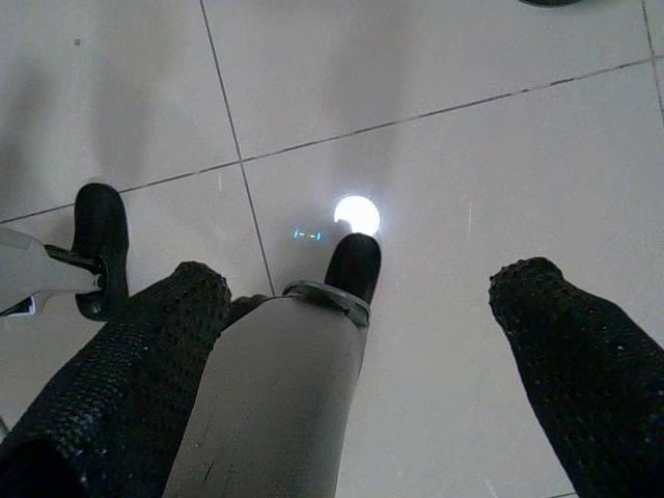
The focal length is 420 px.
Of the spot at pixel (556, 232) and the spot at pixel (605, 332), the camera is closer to the spot at pixel (605, 332).
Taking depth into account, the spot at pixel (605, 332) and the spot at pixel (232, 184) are 0.544 metres apart.
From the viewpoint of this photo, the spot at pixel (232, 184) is 0.574 metres away.
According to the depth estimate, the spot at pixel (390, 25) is 0.548 metres from the camera.
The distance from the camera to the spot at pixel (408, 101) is 0.549 metres.
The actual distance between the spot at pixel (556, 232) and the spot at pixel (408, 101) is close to 0.261 metres.
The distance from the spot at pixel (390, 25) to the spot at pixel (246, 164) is 0.265 metres.
